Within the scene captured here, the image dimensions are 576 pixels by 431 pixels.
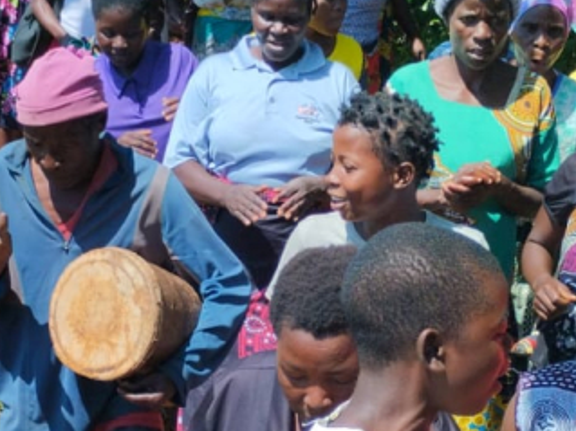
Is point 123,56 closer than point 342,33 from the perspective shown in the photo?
Yes

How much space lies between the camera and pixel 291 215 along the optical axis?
488 cm

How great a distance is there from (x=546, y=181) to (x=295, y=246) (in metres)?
1.25

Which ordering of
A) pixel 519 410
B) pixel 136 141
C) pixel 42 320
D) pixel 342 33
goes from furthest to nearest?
pixel 342 33
pixel 136 141
pixel 42 320
pixel 519 410

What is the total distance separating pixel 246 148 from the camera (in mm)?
5064

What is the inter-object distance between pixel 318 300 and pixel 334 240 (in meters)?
1.08

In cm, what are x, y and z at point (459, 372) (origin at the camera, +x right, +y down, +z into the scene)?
(29, 27, 242)

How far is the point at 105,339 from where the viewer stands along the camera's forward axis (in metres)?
4.03

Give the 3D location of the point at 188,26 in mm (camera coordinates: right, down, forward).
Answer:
(-518, -989, 7423)

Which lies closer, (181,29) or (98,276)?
(98,276)

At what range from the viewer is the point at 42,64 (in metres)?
4.15

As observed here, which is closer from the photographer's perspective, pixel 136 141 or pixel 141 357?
pixel 141 357

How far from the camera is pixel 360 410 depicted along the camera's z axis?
2.43 m

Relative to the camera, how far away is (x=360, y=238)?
4.12 m

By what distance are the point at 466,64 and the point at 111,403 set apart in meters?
1.75

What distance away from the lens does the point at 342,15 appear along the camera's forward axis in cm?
612

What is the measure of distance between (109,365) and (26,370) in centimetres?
33

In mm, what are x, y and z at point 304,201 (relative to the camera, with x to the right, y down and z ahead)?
(56, -50, 4891)

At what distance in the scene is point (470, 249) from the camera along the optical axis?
8.31 feet

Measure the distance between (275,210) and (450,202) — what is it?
65 cm

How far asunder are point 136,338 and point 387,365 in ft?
5.62

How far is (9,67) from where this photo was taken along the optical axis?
26.8 feet

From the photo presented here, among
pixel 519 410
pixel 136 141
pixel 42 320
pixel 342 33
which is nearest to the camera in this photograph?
pixel 519 410
